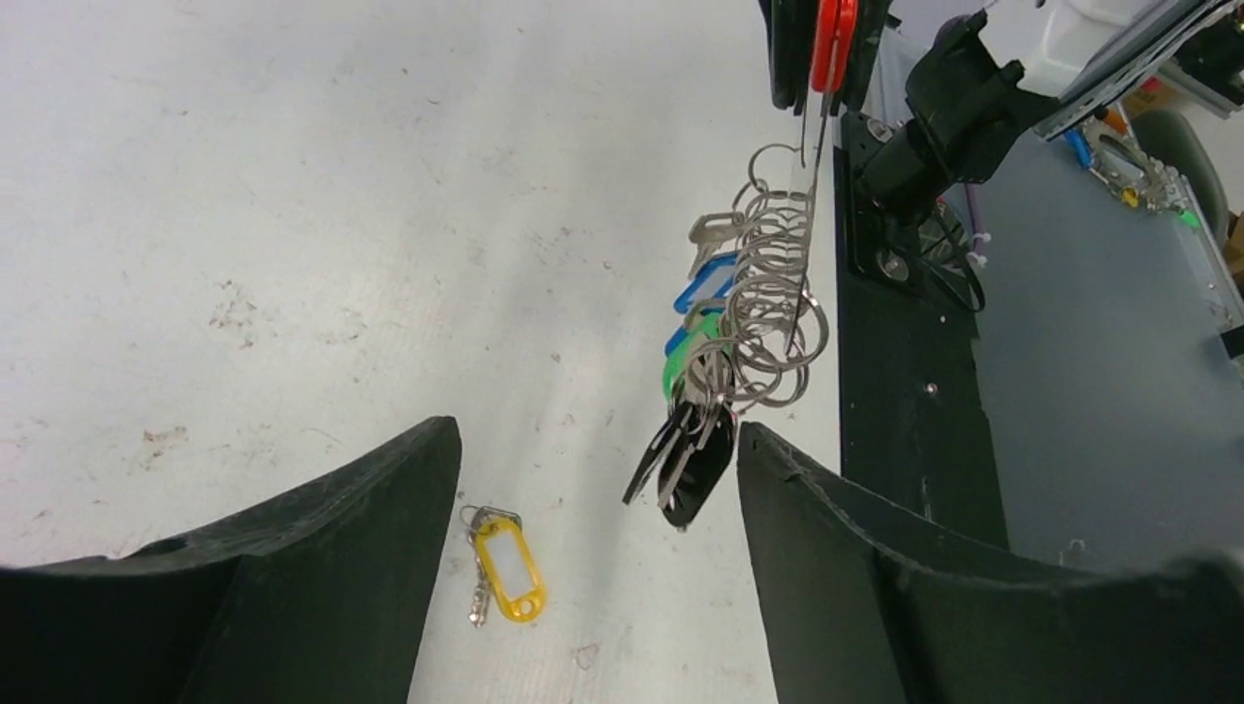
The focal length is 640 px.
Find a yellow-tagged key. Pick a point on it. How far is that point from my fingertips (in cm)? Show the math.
Where the fingertips would meet: at (596, 432), depth ~ 14.9 cm
Yellow-tagged key: at (503, 550), depth ~ 29.7 cm
Ahead = object depth - fingertip depth = 29.7 - 14.9 = 14.8 cm
Right of the fingertips ~ -4.9 cm
Down from the fingertips ~ 7.3 cm
Total distance = sqrt(ahead**2 + right**2 + down**2) = sqrt(14.8**2 + (-4.9)**2 + 7.3**2) = 17.2 cm
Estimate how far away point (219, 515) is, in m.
0.263
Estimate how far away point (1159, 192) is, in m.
0.782
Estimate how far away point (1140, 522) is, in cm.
48.7
